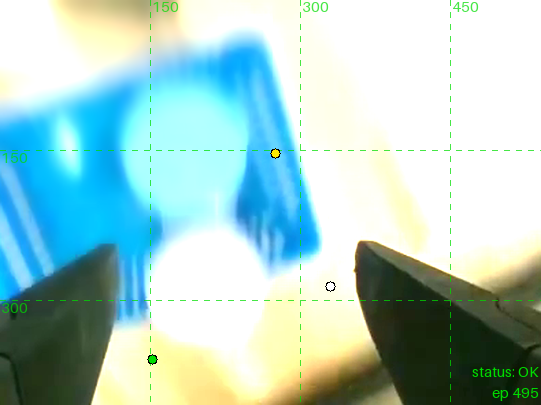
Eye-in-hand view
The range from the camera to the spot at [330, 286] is 11.5 inches.
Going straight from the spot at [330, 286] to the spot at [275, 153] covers 4.5 inches.
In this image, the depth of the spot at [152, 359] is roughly 10.8 inches.
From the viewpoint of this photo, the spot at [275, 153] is 8.5 inches away.
